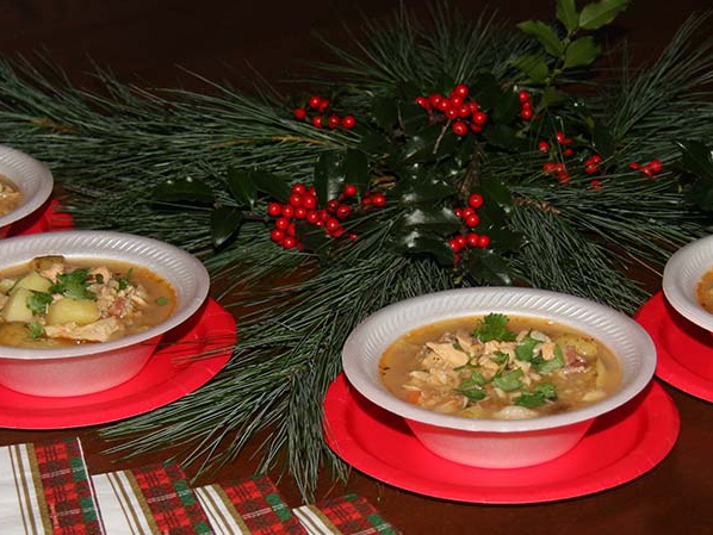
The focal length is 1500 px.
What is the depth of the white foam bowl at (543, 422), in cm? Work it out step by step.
Edges: (341, 369), (656, 369)
Real span ≈ 21.6 cm
Span in the image = 656 - 341 = 315 px
Depth = focal length · real span / span in the image = 1500 · 21.6 / 315 = 102.9 cm
